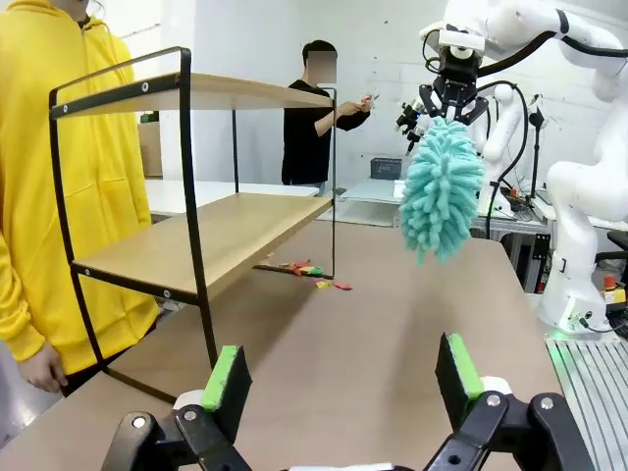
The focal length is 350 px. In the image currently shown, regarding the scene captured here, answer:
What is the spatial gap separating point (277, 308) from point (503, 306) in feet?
1.321

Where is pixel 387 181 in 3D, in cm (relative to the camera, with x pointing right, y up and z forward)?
(42.8, 47.4, 224.1)

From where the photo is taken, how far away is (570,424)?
0.076 meters

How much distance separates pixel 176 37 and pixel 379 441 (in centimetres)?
214.8

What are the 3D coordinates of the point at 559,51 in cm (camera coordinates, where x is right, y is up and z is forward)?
(224.2, 190.3, 239.4)

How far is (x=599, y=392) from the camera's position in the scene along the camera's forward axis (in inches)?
18.93

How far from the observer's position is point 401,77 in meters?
2.988

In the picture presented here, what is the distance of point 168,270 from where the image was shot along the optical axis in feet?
1.076

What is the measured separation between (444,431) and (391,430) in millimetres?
58

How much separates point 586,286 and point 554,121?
9.299 ft

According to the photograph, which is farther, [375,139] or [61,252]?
[375,139]

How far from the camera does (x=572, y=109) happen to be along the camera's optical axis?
2.544 metres

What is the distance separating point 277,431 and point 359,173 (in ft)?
10.834

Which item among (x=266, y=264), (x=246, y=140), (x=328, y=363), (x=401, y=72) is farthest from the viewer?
(x=401, y=72)

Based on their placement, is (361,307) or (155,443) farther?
(361,307)

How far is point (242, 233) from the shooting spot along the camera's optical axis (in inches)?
17.32

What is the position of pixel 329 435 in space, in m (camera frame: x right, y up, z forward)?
(0.008, -0.186, 0.332)

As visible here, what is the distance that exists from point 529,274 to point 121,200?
1.922 m

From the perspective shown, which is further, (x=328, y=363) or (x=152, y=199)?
(x=152, y=199)

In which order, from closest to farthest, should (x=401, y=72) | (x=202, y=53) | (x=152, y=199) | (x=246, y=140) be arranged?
1. (x=152, y=199)
2. (x=202, y=53)
3. (x=246, y=140)
4. (x=401, y=72)

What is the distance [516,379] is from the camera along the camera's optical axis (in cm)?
39.5

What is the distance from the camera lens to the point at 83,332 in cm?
54.5

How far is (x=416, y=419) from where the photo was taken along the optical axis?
349 millimetres
